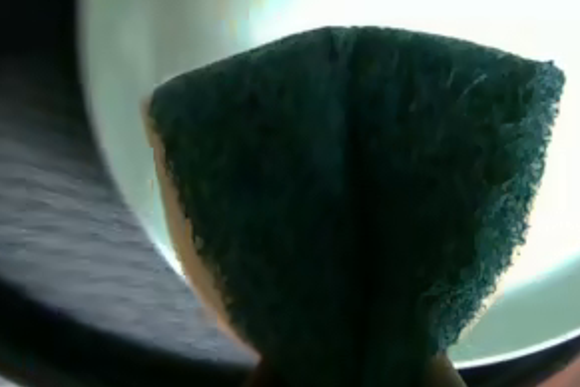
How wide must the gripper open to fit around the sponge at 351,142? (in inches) 1.7
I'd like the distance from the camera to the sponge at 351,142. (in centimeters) 7.9
